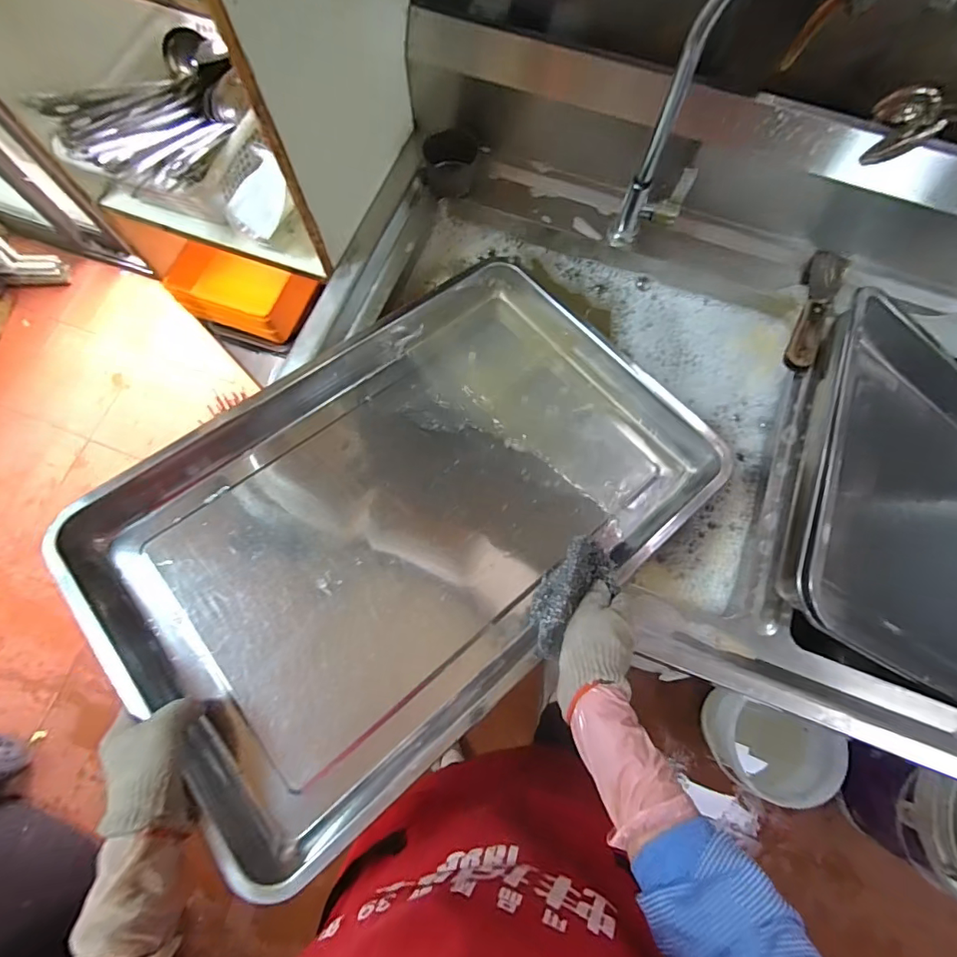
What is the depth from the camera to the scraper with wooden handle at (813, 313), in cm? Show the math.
Edge pixels: (831, 252), (791, 370)
Physical size across the view ≈ 15.2 cm
Size in the image = √((831 − 791)² + (370 − 252)²) = 125 px
Focal length ≈ 490 px
Depth = focal length × physical size / size in the image = 490 × 15.2 / 125 = 59.6 cm
